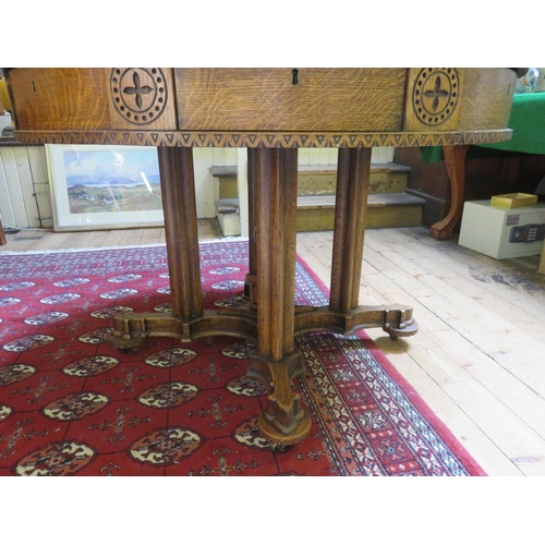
<question>What is the longest measurement of the carved wooden leg near [278, 294] in meters?</question>
<answer>The true length of the carved wooden leg near [278, 294], not its pixel size, is 0.65 m.</answer>
<question>how far between the carved wooden leg near [278, 294] and the cardboard box near [513, 200]
[meters]</question>
<answer>Straight-line distance, the carved wooden leg near [278, 294] to the cardboard box near [513, 200]: 1.49 m.</answer>
<question>How far away does the cardboard box near [513, 200] sit from the point where this was shot in meters?</question>
<answer>From the viewpoint of this photo, the cardboard box near [513, 200] is 2.59 m away.</answer>
